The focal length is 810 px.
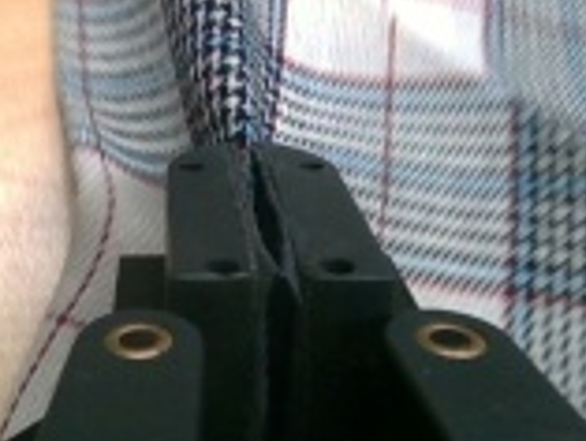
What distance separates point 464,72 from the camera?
0.153m

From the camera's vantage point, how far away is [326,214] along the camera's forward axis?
3.55 inches

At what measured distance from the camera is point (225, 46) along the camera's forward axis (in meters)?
0.113

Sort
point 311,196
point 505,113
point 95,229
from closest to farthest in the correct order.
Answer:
point 311,196 < point 95,229 < point 505,113

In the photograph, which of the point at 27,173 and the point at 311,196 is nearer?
the point at 311,196

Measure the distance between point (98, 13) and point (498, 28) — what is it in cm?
7.6

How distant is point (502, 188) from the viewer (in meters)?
0.141

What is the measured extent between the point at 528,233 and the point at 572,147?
1.9cm

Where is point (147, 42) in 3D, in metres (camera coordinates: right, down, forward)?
(-0.025, -0.030, 0.133)

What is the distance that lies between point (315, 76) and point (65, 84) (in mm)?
44

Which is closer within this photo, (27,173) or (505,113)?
(27,173)

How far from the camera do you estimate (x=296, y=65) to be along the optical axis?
14.4 centimetres

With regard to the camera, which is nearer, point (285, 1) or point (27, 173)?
point (27, 173)

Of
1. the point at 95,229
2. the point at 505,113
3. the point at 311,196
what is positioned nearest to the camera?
the point at 311,196

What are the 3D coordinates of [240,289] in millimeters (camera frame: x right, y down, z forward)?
(-5, 7, 78)

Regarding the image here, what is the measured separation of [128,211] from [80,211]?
1.2 centimetres

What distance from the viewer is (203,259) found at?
80 millimetres

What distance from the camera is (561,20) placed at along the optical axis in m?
0.166

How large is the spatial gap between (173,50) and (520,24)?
0.073 meters

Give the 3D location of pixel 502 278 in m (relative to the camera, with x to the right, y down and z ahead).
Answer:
(0.032, 0.009, 0.133)

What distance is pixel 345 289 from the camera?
80mm

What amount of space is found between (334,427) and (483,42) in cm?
9.7

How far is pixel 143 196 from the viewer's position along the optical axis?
105 mm
